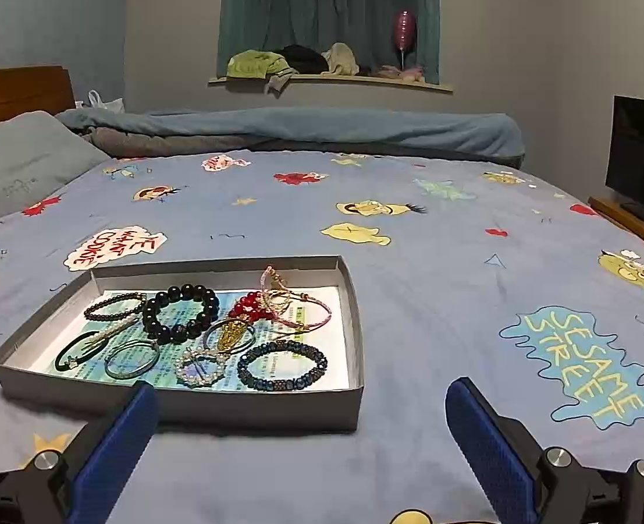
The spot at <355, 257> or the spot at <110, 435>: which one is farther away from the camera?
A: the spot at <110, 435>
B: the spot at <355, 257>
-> B
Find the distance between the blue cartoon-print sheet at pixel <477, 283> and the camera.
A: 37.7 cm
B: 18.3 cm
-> A
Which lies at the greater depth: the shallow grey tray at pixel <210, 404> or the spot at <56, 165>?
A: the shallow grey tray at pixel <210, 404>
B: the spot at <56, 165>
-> B
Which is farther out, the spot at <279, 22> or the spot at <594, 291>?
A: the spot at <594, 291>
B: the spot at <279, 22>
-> B
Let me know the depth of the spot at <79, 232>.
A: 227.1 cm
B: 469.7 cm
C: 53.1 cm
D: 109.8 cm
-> C
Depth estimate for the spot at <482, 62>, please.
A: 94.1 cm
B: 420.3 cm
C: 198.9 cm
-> C
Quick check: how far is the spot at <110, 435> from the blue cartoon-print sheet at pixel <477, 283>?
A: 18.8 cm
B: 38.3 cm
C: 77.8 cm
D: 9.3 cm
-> B
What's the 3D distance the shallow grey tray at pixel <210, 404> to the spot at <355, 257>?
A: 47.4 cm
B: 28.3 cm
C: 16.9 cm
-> B
